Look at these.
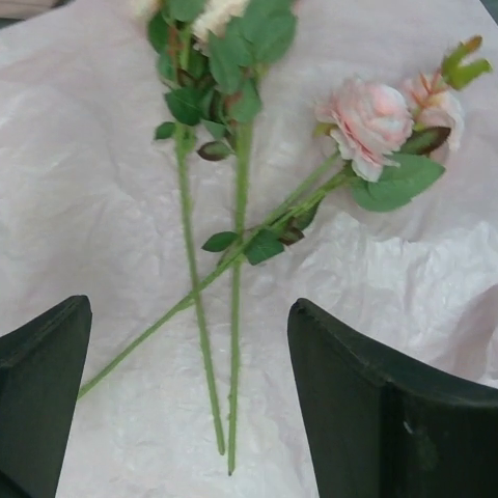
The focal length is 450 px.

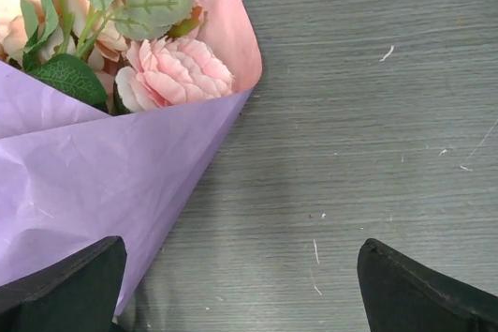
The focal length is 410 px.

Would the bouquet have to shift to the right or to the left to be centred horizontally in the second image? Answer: right
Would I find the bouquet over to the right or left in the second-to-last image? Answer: right
